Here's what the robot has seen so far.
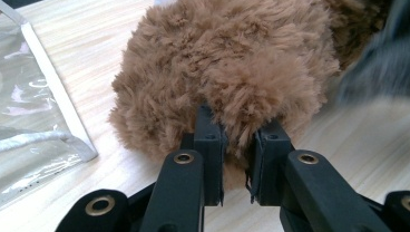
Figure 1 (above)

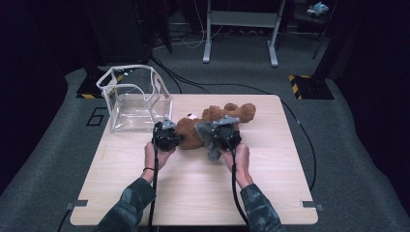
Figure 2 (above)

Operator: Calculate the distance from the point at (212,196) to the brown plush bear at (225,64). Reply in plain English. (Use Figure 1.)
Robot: That's roughly 0.048 meters.
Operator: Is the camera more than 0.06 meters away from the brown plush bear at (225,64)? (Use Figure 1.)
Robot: yes
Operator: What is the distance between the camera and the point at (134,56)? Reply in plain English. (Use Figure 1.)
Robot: Looks like 0.118 meters.
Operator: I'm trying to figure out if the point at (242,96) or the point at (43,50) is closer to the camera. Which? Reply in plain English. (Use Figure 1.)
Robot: The point at (242,96), by the look of it.
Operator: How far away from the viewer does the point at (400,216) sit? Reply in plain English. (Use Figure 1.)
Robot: Its depth is about 0.052 meters.
